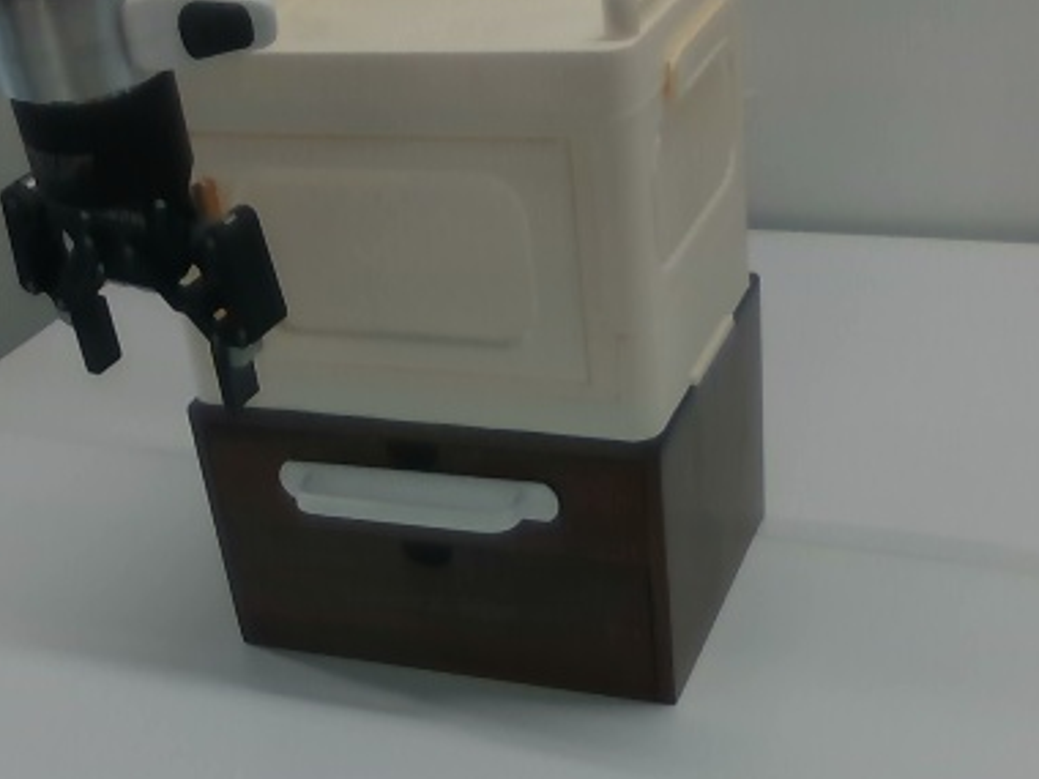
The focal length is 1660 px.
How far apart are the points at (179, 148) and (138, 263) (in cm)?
5.8
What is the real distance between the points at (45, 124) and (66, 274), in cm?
10.2
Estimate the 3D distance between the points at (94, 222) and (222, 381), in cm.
9.7
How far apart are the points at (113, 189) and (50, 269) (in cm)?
11.8
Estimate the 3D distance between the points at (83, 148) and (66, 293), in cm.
11.6
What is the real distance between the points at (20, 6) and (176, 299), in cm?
15.3
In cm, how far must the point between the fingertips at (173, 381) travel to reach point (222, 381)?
5.0
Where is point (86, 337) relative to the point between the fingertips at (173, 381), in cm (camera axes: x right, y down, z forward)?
-4.5, -2.3, -0.1
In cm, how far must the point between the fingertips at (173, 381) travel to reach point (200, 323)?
6.6
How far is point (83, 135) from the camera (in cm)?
73.7
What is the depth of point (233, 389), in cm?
82.6
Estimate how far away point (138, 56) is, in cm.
71.9
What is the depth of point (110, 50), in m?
0.713
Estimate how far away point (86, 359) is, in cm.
86.9
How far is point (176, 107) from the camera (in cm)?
76.2
